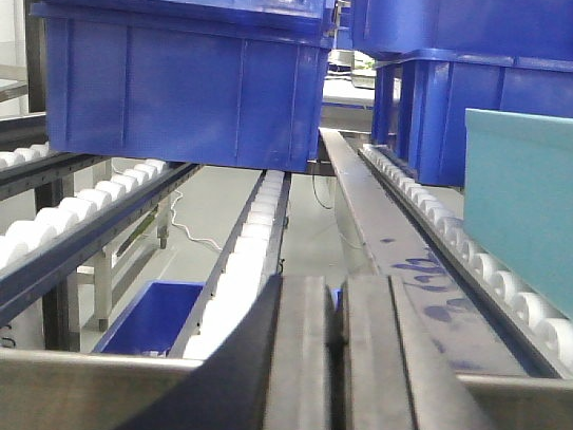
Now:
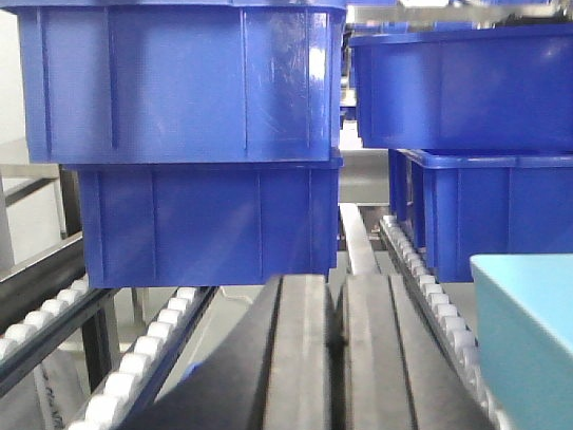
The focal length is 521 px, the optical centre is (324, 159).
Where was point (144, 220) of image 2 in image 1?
[114, 78]
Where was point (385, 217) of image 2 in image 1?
[365, 145]
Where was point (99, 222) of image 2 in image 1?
[66, 76]
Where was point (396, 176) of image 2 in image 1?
[382, 95]
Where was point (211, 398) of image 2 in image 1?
on the gripper
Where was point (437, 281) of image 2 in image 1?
[417, 184]
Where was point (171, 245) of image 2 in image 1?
[142, 110]
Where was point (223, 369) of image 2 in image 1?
on the gripper
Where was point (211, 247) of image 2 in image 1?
[185, 118]
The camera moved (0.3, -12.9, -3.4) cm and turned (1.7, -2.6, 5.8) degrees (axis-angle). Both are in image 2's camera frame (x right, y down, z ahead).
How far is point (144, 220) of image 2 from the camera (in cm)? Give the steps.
Match in image 1: (114, 78)
Lens distortion: small
With the camera's turn undone = (114, 78) rotated by (-1.7, 2.6, -5.8) degrees = (136, 115)
Shift in y = 115 - 220 = -105 px
Pixels from centre = 115 - 159 = -44 px
Depth = (focal length * move down - pixels from centre * move ahead) / shift = (521 * (-12.9) - (-44) * (-3.4)) / (-105) = (-6720.9 - 149.6) / (-105) = -6870.5 / (-105) = 65.4 cm
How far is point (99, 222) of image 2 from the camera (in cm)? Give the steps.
Match in image 1: (66, 76)
Lens distortion: small
With the camera's turn undone = (66, 76) rotated by (-1.7, 2.6, -5.8) degrees = (90, 118)
Shift in y = 118 - 222 = -104 px
Pixels from centre = 118 - 159 = -41 px
Depth = (focal length * move down - pixels from centre * move ahead) / shift = (521 * (-12.9) - (-41) * (-3.4)) / (-104) = (-6720.9 - 139.4) / (-104) = -6860.3 / (-104) = 66.0 cm
